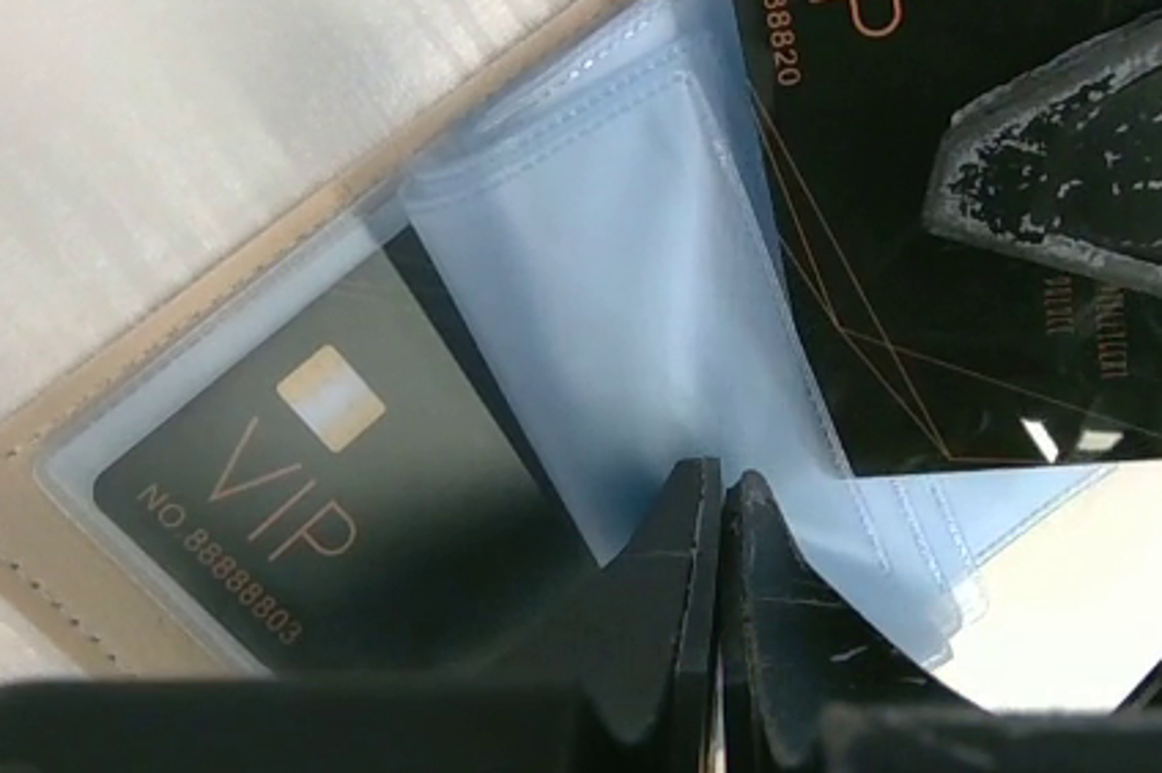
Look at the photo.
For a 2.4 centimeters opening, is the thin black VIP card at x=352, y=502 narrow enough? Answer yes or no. No
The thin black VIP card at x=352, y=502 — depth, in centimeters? About 13.0 centimeters
